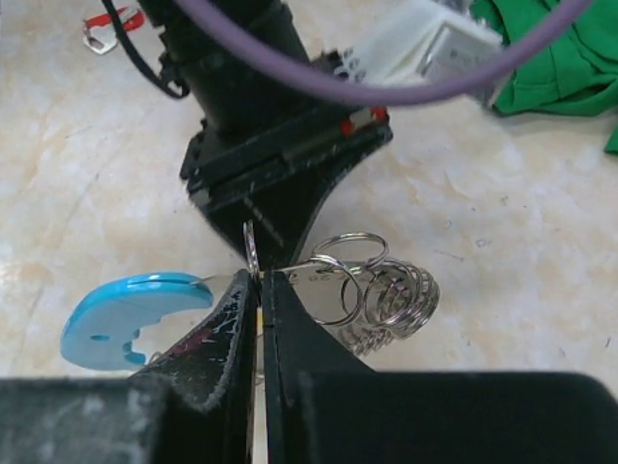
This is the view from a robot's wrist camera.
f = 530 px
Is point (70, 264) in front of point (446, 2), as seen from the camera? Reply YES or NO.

NO

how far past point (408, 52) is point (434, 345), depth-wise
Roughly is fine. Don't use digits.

Ninety-three millimetres

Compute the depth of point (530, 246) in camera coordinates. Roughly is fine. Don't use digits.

Three hundred forty-nine millimetres

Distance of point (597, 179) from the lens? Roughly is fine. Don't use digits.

Three hundred seventy-seven millimetres

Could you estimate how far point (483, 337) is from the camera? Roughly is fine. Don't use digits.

Three hundred nineteen millimetres

